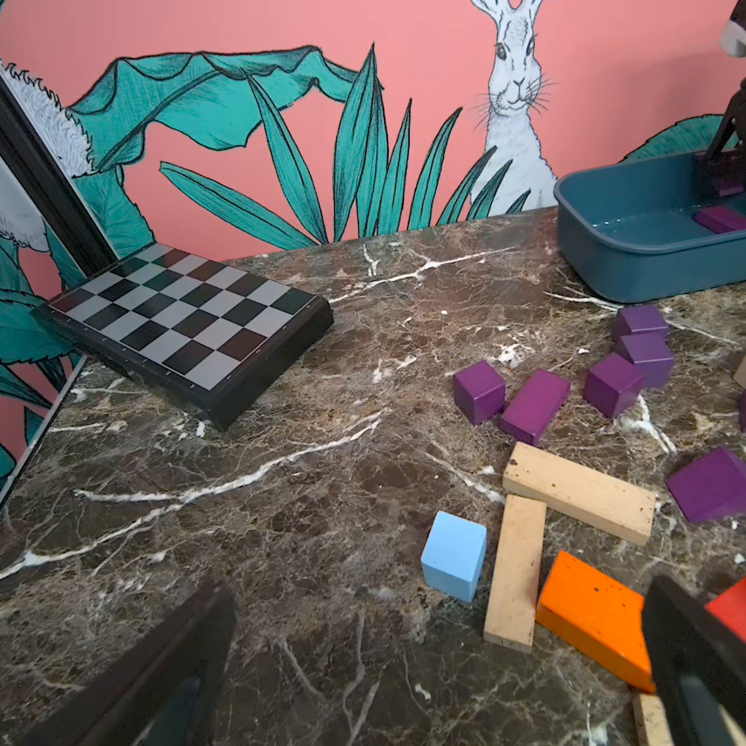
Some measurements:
If claim one is that the light blue cube seen at <452, 555> is narrower than the dark blue storage bin seen at <618, 244> and claim two is that the light blue cube seen at <452, 555> is wider than the dark blue storage bin seen at <618, 244>, which is accurate, claim one or claim two? Claim one
If the dark blue storage bin seen at <618, 244> and the light blue cube seen at <452, 555> were moved into a crowded drawer, which would need the larger clear patch, the light blue cube seen at <452, 555> or the dark blue storage bin seen at <618, 244>? The dark blue storage bin
Swinging the camera to the left, is the dark blue storage bin seen at <618, 244> lost from view later or earlier than the middle of the current shot? Earlier
Which way would a fan aimed from the light blue cube seen at <452, 555> at the orange block seen at <589, 610> push the air, right or left as seen by the camera? Right
Sweeping the light blue cube seen at <452, 555> away from the orange block seen at <589, 610> means moving it which way in the image, right or left? Left
In a left-to-right scan of the image, is the dark blue storage bin seen at <618, 244> met before or after the midpoint? After
